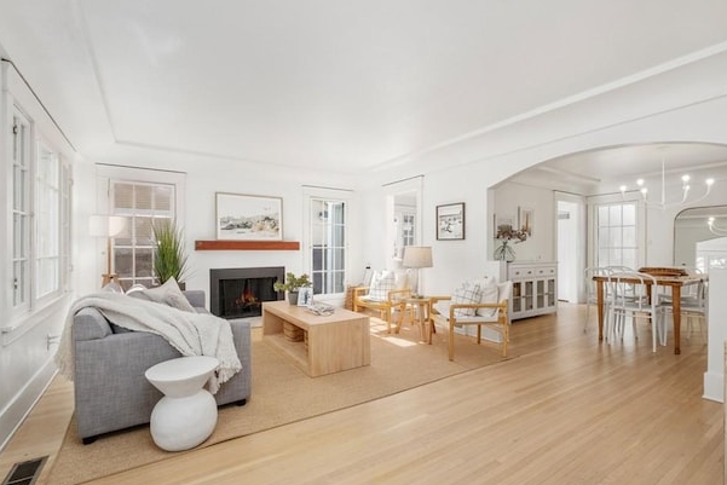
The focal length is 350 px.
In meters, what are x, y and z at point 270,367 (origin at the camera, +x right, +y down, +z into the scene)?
(-0.89, 1.20, 3.38)

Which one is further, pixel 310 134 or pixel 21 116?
pixel 310 134

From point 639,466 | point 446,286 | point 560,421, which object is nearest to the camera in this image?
point 639,466

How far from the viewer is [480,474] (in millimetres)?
1747

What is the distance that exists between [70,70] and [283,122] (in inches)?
69.7

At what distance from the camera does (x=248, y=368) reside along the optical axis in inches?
102

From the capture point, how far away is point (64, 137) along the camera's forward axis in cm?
376

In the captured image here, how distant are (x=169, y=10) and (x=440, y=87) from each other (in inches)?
77.9

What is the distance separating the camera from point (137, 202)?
495 centimetres

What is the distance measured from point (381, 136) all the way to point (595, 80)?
2.22m

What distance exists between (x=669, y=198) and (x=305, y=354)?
660cm

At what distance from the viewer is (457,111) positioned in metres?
3.49

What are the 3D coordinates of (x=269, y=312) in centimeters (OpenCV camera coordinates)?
(-120, 90, 451)

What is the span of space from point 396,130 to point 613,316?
11.5 ft

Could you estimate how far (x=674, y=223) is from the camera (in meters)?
5.81

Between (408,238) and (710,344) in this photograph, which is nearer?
(710,344)

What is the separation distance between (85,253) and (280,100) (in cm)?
338

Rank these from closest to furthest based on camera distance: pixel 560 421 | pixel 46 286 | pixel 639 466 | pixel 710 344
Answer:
pixel 639 466, pixel 560 421, pixel 710 344, pixel 46 286

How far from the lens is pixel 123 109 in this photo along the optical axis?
3.48 metres

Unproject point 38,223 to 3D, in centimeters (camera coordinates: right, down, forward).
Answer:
(-269, -16, 298)

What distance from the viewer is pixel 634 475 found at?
172 centimetres

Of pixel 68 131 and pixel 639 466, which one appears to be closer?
pixel 639 466

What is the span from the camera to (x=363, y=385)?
2.91 metres
